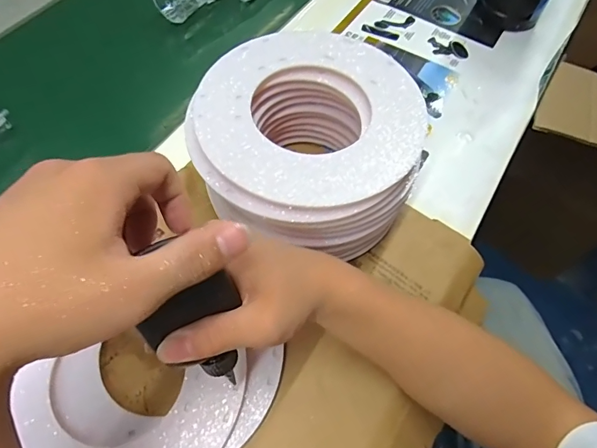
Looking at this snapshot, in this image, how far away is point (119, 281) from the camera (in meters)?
0.17

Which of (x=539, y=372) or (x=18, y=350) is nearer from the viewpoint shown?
(x=18, y=350)

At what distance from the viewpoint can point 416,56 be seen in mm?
556

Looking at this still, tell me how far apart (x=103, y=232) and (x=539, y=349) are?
583 millimetres

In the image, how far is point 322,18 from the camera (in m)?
0.59

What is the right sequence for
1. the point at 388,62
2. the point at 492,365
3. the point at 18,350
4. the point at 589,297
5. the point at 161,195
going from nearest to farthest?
the point at 18,350 < the point at 161,195 < the point at 492,365 < the point at 388,62 < the point at 589,297

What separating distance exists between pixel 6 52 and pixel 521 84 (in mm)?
659

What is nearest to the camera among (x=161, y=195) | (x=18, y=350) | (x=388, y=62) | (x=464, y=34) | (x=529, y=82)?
(x=18, y=350)

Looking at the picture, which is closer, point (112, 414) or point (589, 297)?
point (112, 414)

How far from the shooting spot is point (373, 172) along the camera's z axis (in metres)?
0.33

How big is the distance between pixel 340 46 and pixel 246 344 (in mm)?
291

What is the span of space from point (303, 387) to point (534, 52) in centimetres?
52.9

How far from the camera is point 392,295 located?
1.055 ft

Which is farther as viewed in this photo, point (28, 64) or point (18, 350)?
point (28, 64)

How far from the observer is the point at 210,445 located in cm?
30.9

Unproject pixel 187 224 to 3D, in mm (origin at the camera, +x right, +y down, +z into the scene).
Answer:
(-64, 0, 241)

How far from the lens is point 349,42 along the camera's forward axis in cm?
40.3

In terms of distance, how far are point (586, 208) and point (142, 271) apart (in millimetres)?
1144

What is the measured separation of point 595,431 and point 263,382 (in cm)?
24.5

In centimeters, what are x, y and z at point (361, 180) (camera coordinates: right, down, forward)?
(4.8, -3.3, 32.3)

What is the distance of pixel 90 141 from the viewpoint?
61.9cm

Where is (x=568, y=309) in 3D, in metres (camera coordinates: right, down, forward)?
(0.754, 0.239, 1.178)

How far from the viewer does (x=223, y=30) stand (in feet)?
2.02
